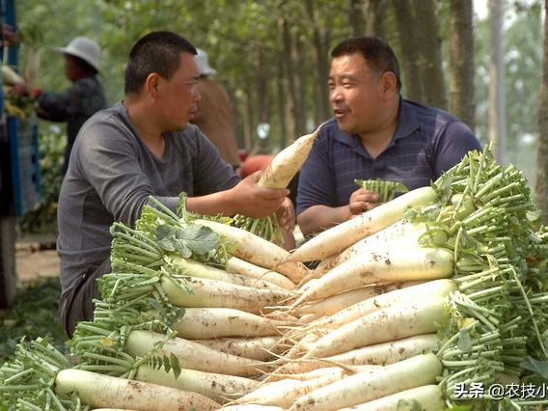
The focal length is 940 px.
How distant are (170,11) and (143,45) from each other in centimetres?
1795

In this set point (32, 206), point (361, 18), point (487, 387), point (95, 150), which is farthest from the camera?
point (361, 18)

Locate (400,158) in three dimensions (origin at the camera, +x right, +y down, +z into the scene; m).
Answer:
(0.77, -0.29, 5.73)

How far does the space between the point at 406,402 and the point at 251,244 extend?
1210mm

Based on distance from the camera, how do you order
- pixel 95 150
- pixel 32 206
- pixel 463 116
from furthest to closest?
pixel 32 206 > pixel 463 116 > pixel 95 150

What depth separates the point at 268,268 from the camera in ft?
13.9

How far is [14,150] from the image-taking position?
29.9 ft

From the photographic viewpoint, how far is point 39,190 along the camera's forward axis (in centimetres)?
1135

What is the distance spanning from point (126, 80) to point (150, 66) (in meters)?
0.21

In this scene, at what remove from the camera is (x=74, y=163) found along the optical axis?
505cm

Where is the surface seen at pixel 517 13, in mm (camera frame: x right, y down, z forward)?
(2410, -1895, 9281)

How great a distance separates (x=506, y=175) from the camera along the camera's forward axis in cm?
376

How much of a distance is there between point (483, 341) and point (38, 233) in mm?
11338

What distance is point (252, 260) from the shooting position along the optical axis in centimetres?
420

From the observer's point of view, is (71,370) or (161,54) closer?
(71,370)

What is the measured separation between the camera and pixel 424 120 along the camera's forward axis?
5.82 meters

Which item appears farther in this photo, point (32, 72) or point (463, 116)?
point (32, 72)

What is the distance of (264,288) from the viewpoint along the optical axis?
4044mm

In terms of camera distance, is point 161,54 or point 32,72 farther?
point 32,72

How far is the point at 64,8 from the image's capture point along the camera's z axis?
4639 centimetres

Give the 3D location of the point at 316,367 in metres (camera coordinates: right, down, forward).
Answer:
(0.17, 0.64, 3.74)

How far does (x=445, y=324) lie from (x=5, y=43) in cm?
798

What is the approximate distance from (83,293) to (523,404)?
2.51m
